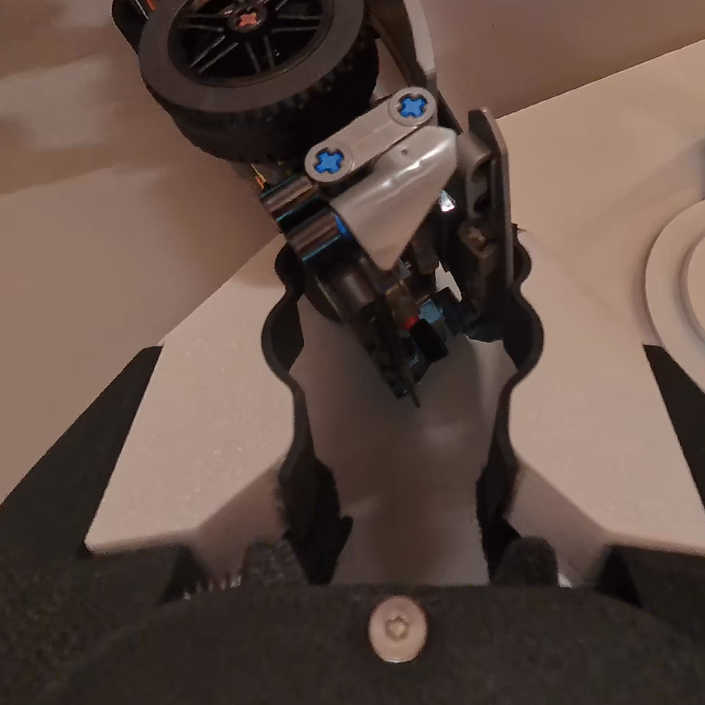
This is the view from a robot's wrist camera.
Tell me the distance between the spoked black wheel at x=253, y=32 and the spot at x=606, y=3. Use cm.

approx 20.6 cm

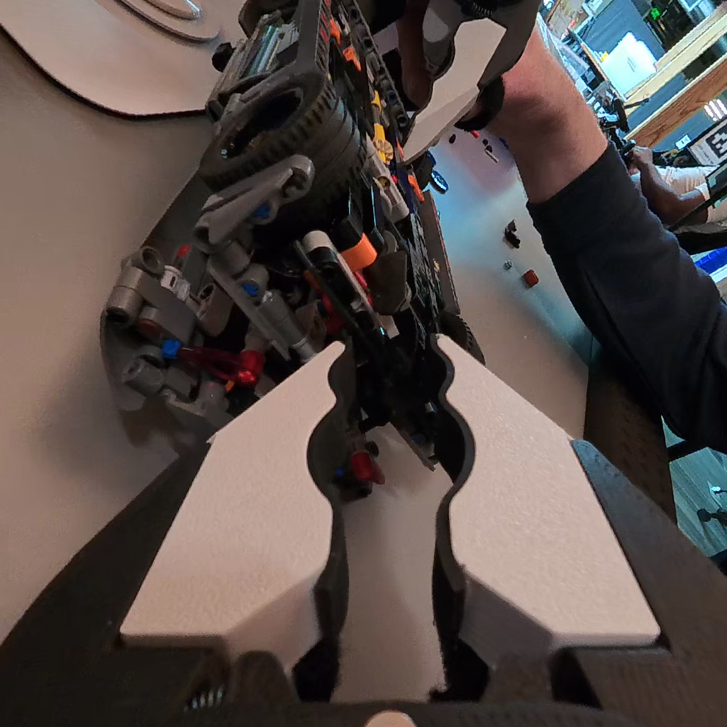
Tell me the distance between the spot at x=274, y=150 and the spot at x=90, y=483. Use cm.

approx 10.4 cm

